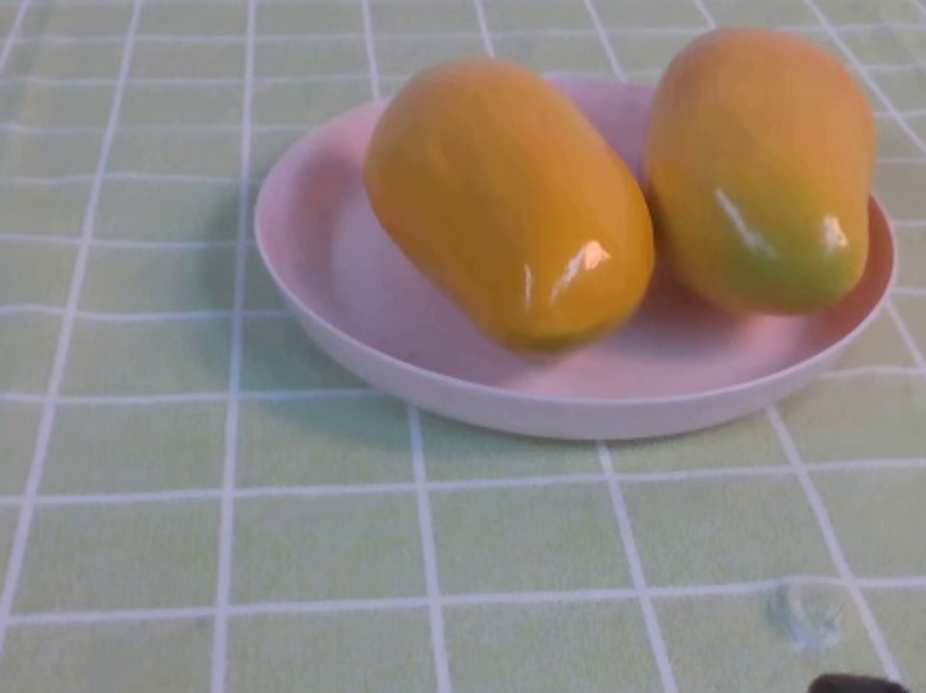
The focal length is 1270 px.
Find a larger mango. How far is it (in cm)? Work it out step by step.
Position in the image: (502, 193)
Endpoints: (433, 283), (592, 125)
Size in pixels = sqrt((592 - 433)^2 + (283 - 125)^2) = 224 px
Actual size ≈ 6.3 cm
Depth = focal length * actual size / size in pixels = 1270 * 6.3 / 224 = 35.7 cm
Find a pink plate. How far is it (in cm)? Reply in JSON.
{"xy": [690, 366], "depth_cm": 35.5}
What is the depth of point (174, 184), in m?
0.435
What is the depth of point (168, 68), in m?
0.506
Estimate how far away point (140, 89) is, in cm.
49.0
